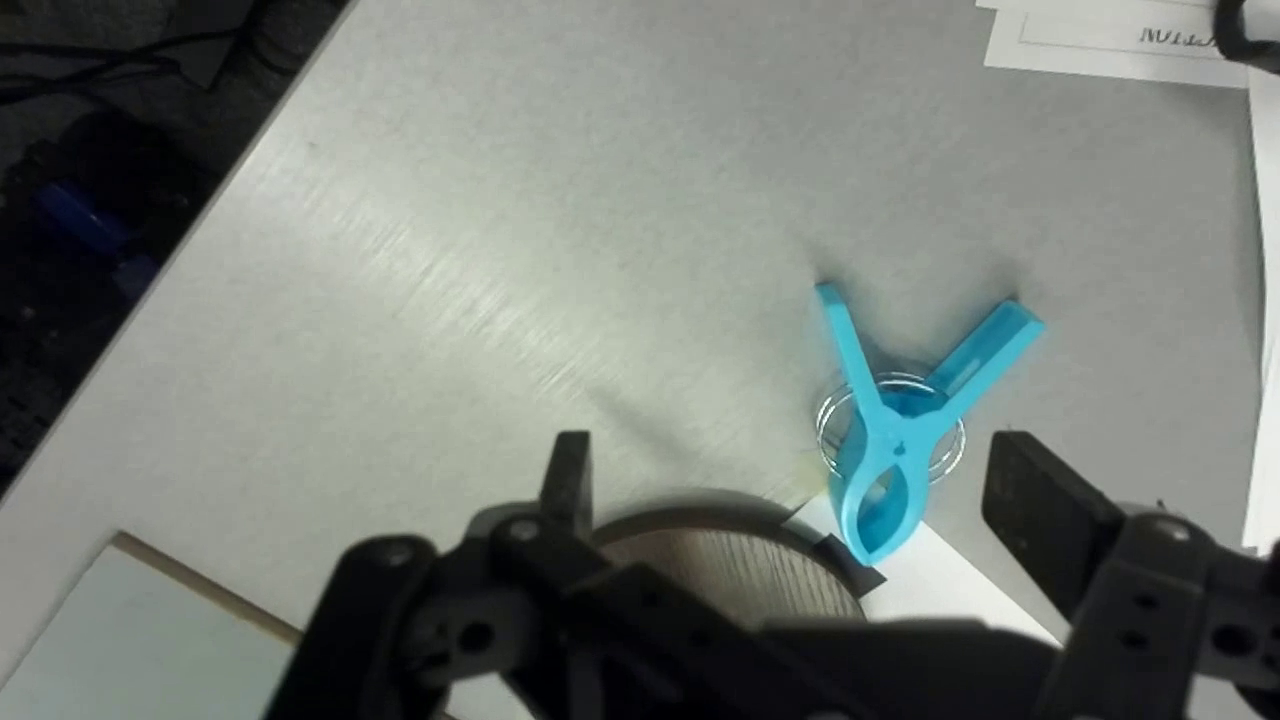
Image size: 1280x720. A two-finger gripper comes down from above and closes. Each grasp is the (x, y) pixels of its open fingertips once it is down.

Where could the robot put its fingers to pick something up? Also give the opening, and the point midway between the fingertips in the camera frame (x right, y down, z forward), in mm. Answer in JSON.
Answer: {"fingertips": [[775, 433], [988, 424]], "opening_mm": 85, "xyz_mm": [96, 27, 295]}

